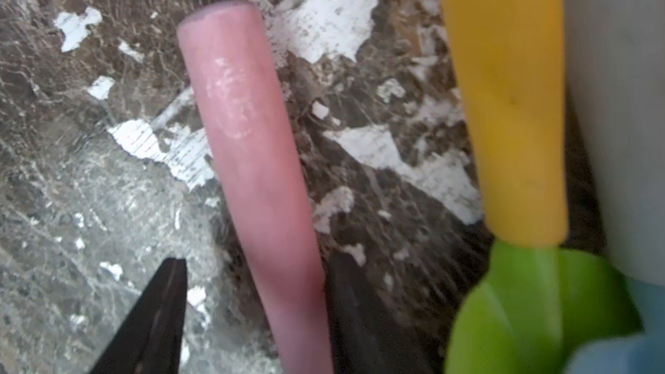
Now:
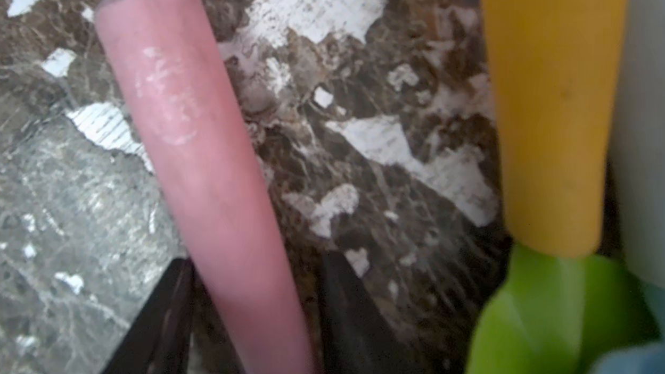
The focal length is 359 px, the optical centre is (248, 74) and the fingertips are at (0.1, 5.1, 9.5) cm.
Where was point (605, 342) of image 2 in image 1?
[588, 332]
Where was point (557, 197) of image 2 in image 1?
[521, 194]
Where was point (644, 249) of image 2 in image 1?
[621, 244]
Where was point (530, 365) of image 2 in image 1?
[512, 352]
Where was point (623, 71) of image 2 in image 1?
[573, 80]
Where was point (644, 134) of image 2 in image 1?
[609, 136]
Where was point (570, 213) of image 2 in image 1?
[534, 208]
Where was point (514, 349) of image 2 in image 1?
[496, 336]
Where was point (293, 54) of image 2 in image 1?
[292, 73]
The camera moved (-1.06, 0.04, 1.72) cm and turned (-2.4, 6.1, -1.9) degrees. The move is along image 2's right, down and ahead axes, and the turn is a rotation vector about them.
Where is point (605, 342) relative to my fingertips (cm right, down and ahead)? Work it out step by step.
In image 1: (588, 332)
Lens distortion: small
With the camera's turn undone = (588, 332) rotated by (2.4, -6.1, 1.9) degrees = (507, 299)
Parallax in x = 507 - 605 = -98 px
Pixels from centre = 507 - 248 = 259 px
Depth = (focal length * move right - pixels from centre * move ahead) / parallax = (359 * (-1.06) - 259 * 1.72) / (-98) = (-380.54 - 445.48) / (-98) = -826.02 / (-98) = 8.4 cm
Right of the camera ≈ 8.4 cm
Down from the camera ≈ 5.9 cm
From the fingertips = (right, down, depth) - fingertips = (8.4, 5.9, 8.4) - (0.1, 5.1, 9.5) = (8.3, 0.8, -1.1) cm
Between the fingers? no
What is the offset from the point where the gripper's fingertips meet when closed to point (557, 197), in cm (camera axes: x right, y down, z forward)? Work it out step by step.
In image 1: (521, 194)
Lens distortion: small
With the camera's turn undone = (521, 194) rotated by (2.4, -6.1, 1.9) degrees = (459, 177)
Parallax in x = 459 - 557 = -98 px
Pixels from centre = 459 - 248 = 211 px
Depth = (focal length * move right - pixels from centre * move ahead) / parallax = (359 * (-1.06) - 211 * 1.72) / (-98) = (-380.54 - 362.92) / (-98) = -743.46 / (-98) = 7.6 cm
Right of the camera ≈ 6.6 cm
Down from the camera ≈ 2.4 cm
From the fingertips = (right, down, depth) - fingertips = (6.6, 2.4, 7.6) - (0.1, 5.1, 9.5) = (6.5, -2.7, -1.9) cm
Between the fingers? no
